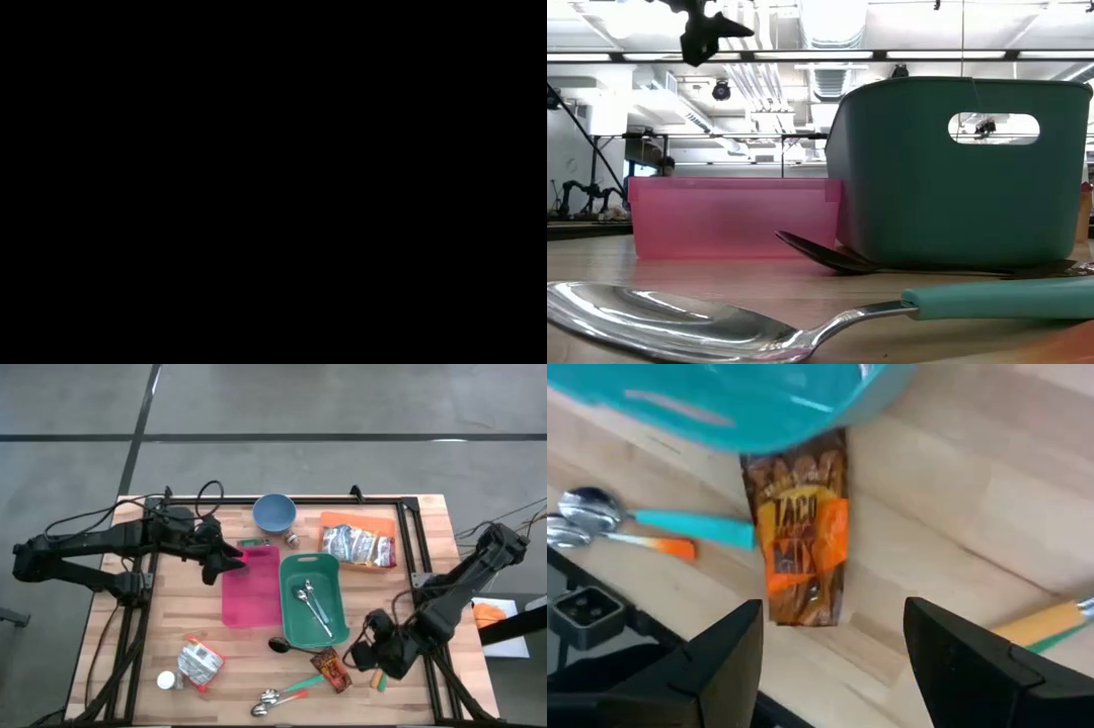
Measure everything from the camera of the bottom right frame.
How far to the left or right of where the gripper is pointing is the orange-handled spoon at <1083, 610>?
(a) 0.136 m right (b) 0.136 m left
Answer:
a
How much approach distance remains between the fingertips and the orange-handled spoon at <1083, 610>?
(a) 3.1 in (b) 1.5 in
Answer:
a
